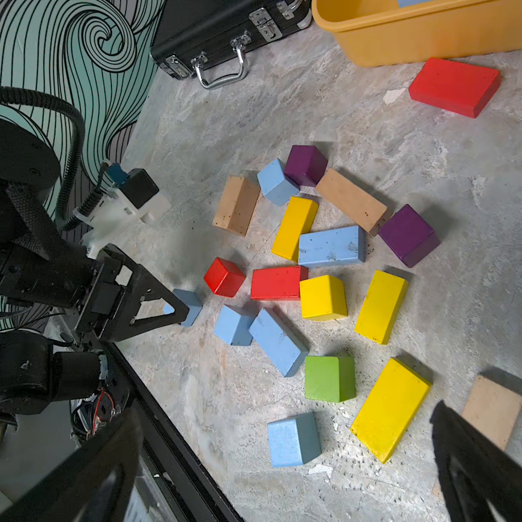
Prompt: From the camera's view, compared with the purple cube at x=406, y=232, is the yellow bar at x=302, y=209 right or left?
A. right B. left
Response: B.

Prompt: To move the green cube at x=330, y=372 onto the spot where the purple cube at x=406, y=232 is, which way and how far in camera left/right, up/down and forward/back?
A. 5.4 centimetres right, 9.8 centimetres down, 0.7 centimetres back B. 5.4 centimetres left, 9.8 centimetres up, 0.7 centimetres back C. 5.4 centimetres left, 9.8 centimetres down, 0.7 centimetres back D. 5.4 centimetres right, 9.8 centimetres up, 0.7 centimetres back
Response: D.

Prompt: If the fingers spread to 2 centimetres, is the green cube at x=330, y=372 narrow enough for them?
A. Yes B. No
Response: B.

